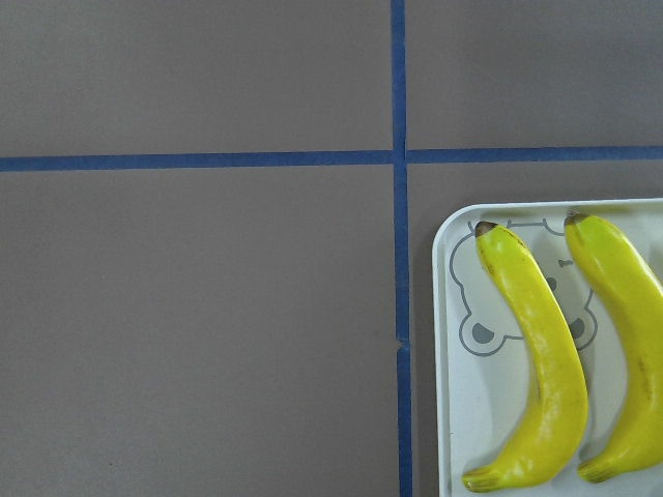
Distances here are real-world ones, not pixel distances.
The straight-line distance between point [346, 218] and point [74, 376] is 0.226 m.
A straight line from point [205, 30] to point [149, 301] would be 0.196 m long.
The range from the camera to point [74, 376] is 0.345 m.
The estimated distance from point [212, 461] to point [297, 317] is 0.122 m.
